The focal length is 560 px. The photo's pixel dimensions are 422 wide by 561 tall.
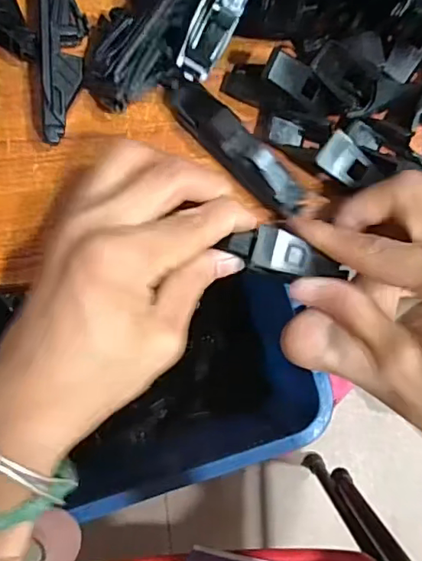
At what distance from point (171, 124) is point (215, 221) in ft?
0.215

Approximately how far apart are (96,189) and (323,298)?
102mm

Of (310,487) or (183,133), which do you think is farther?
(310,487)

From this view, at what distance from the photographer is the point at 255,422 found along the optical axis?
0.686 meters

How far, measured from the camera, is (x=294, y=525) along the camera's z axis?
2.688 ft

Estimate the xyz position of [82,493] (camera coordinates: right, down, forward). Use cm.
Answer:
(-15.7, 26.1, 69.0)

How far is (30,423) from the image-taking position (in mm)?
199

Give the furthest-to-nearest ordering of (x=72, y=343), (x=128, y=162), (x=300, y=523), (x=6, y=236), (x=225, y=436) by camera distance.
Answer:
(x=300, y=523), (x=225, y=436), (x=6, y=236), (x=128, y=162), (x=72, y=343)

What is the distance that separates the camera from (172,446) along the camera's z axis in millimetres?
702

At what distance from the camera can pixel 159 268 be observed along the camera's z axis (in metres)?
0.200

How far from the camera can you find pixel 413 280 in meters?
0.205

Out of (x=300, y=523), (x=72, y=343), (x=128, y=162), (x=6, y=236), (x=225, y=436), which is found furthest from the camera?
(x=300, y=523)

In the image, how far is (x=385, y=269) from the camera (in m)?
0.213

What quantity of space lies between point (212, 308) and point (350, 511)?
0.977ft

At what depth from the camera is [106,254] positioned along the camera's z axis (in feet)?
0.615

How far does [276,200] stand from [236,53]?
76 mm

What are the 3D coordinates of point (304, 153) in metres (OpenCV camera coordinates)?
(0.044, -0.060, 0.259)

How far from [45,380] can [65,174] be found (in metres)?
0.099

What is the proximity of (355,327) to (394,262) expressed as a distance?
0.099ft

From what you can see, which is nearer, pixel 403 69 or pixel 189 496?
pixel 403 69

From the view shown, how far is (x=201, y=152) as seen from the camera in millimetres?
256

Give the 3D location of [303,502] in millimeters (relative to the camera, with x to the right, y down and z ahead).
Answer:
(135, 326, 822)

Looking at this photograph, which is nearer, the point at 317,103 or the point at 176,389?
the point at 317,103
